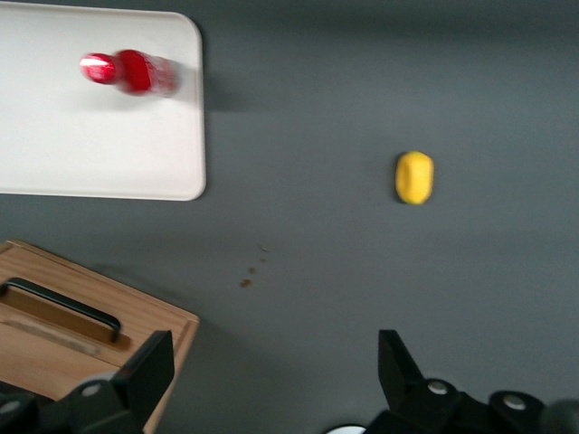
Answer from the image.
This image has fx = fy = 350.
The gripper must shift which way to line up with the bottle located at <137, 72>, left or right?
Left.
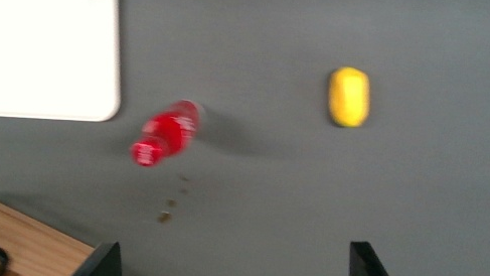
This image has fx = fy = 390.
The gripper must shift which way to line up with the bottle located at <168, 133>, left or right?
Left.
